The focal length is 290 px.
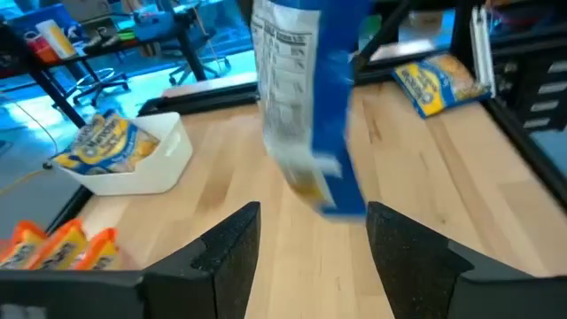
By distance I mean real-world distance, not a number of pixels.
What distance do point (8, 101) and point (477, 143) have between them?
497.2 centimetres

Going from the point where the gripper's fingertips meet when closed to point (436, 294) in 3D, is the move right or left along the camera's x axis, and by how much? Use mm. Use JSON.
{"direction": "right", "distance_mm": 24}

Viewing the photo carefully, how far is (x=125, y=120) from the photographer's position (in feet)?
1.788

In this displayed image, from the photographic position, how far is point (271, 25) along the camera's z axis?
10.0 cm

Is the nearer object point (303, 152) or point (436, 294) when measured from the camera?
point (436, 294)

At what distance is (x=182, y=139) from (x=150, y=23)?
167.9 cm

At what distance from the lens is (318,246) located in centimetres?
36.0

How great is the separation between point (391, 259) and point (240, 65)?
299.8 centimetres

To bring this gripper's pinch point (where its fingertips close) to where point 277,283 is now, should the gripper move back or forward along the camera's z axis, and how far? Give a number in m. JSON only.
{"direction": "forward", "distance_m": 0.228}

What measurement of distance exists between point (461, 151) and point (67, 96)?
161.41 inches

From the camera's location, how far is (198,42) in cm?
230.8

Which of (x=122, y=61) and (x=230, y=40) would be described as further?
(x=122, y=61)

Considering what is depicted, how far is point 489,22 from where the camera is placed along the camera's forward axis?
494mm

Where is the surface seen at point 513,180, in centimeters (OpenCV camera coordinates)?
(29.2, 2.3, 36.5)

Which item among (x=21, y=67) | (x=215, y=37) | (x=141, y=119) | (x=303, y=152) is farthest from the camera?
(x=215, y=37)

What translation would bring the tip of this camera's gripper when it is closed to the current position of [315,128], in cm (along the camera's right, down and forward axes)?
(0.1, -3.2, 0.2)

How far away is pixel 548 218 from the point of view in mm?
320

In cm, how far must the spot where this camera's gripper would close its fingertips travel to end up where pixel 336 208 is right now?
3.2

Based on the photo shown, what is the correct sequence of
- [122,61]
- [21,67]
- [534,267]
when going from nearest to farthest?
1. [534,267]
2. [21,67]
3. [122,61]

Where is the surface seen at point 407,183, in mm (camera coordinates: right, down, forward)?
(170, 30, 399)

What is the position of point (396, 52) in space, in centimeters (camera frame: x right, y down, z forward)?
(25.0, -24.8, 64.7)

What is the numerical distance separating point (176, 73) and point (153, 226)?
10.244 ft

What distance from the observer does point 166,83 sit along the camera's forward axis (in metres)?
3.241

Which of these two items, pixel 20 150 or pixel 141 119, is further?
pixel 20 150

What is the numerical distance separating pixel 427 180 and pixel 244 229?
1.238ft

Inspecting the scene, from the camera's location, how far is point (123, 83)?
11.499 ft

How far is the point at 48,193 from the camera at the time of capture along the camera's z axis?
7.361ft
